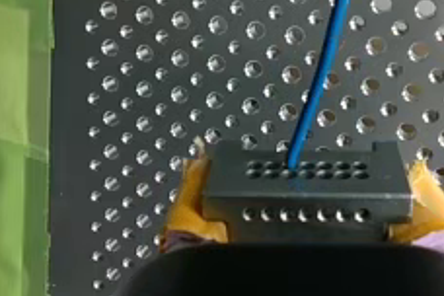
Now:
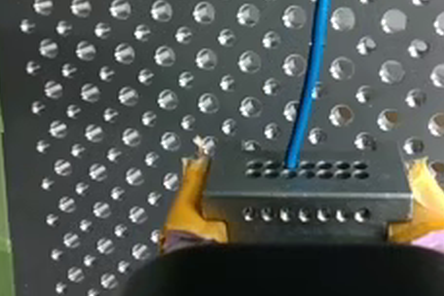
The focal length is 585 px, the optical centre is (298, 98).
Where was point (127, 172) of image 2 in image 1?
[172, 91]
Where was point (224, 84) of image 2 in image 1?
[273, 15]
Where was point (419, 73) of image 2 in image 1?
out of view
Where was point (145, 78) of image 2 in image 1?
[198, 5]
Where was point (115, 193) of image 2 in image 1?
[158, 111]
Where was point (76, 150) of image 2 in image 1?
[124, 69]
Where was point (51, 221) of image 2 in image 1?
[92, 134]
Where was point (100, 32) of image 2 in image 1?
out of view
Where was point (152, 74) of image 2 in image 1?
[206, 2]
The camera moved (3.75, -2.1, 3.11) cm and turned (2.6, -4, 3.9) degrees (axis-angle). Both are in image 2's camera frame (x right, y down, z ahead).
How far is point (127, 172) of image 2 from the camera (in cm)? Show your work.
Same point in image 1: (172, 91)
Lens distortion: small
With the camera's turn undone = (172, 91) rotated by (-2.6, 4, -3.9) degrees = (215, 125)
Disparity in x = 215 - 127 = 88 px
Pixels from centre = 215 - 298 = -83 px
Depth = (focal length * move right - pixels from centre * move ahead) / disparity = (585 * 3.75 - (-83) * 3.11) / 88 = (2193.75 - (-258.13)) / 88 = 2451.88 / 88 = 27.9 cm
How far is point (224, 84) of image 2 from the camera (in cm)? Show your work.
Same point in image 1: (273, 15)
Lens distortion: small
With the camera's turn undone = (273, 15) rotated by (-2.6, 4, -3.9) degrees = (309, 42)
Disparity in x = 309 - 224 = 85 px
Pixels from centre = 309 - 298 = 11 px
Depth = (focal length * move right - pixels from centre * move ahead) / disparity = (585 * 3.75 - 11 * 3.11) / 85 = (2193.75 - 34.21) / 85 = 2159.54 / 85 = 25.4 cm
